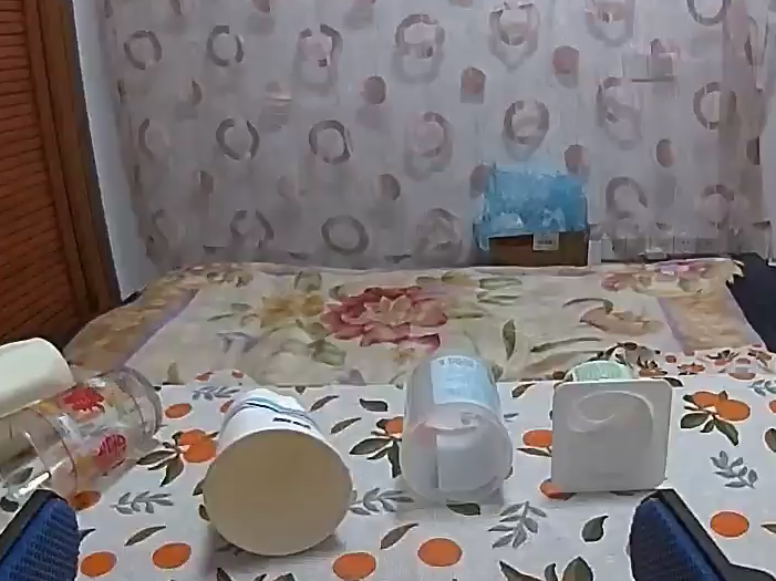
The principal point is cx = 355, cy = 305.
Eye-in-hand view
**How is the translucent plastic cup positioned relative to the camera? Give its x, y, z in meters, where the axes are x forward, y right, z down.**
(0.344, 0.051, 0.064)

